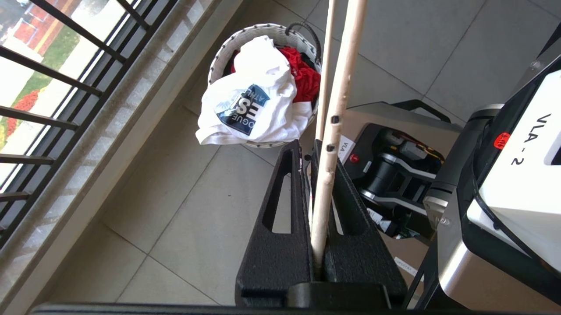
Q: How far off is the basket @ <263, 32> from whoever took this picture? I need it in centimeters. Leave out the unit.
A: 87
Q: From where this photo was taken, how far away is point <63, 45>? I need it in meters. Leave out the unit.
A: 0.71
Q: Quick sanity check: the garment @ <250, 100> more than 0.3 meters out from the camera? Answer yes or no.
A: Yes
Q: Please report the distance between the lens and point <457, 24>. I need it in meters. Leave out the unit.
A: 1.19
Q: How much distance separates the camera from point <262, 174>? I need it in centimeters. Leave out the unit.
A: 118
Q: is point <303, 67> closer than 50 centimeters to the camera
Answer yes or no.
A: No
